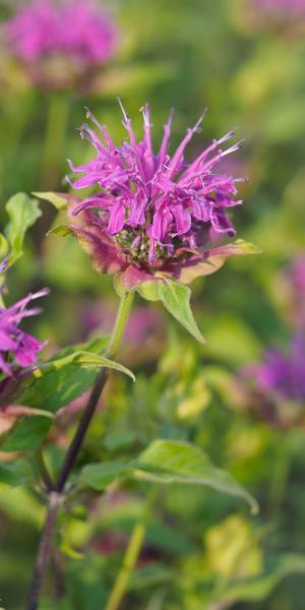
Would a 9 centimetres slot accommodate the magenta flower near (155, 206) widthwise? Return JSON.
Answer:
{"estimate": true}
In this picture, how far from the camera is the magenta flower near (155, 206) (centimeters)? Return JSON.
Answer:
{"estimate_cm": 37.9}
